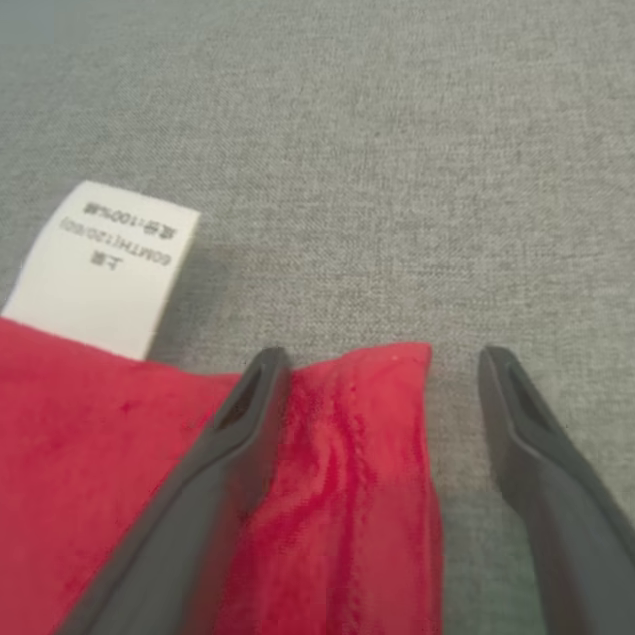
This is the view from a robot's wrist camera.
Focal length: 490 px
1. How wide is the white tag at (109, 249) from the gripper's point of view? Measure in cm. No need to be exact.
roughly 3 cm
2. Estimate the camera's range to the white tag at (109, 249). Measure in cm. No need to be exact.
roughly 9 cm
